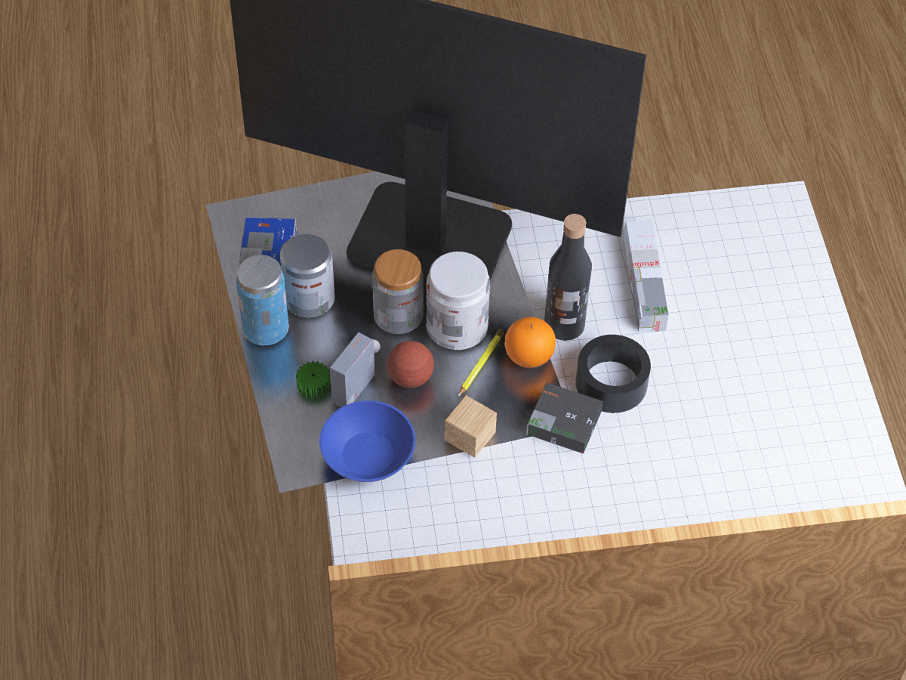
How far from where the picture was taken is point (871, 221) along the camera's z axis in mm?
3966

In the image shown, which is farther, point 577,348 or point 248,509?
point 248,509

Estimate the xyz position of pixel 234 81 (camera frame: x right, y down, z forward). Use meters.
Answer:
(-0.494, -0.583, 4.183)

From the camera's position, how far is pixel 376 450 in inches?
100.81

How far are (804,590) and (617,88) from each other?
27.43 inches

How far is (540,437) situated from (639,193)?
1523 mm

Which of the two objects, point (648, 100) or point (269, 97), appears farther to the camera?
point (648, 100)

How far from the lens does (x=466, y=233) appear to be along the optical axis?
2.785 metres

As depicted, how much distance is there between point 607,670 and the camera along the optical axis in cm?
252.2

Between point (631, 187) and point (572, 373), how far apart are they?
1.434 metres

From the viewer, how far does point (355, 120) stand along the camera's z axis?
2624mm

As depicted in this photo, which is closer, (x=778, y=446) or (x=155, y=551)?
(x=778, y=446)

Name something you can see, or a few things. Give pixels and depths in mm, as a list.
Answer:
- box (645, 276): 2705 mm
- monitor (443, 116): 2556 mm

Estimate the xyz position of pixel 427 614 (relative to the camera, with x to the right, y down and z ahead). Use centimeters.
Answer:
(-3.2, 34.4, 231.9)

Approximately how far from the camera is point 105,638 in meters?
3.357

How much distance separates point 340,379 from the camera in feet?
8.363

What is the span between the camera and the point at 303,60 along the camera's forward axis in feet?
8.401

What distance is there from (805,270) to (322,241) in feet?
2.378
